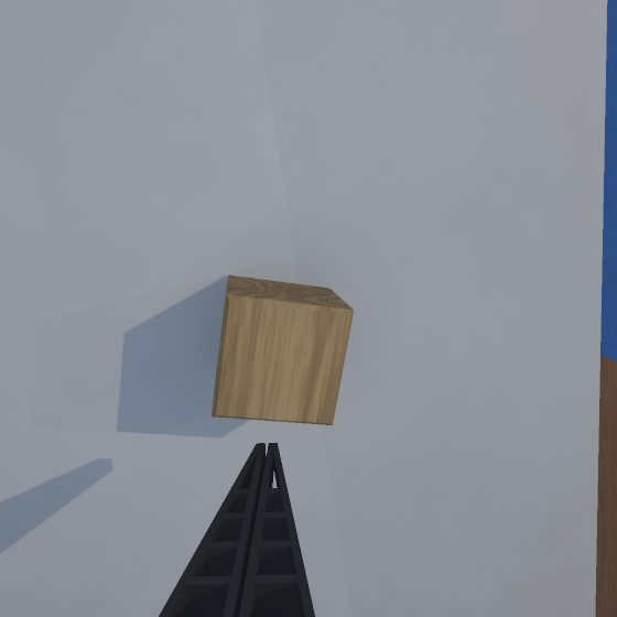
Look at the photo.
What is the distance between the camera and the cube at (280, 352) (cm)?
14.7 centimetres
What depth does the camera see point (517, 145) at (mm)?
188 millimetres
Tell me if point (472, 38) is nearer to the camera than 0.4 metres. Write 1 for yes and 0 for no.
1
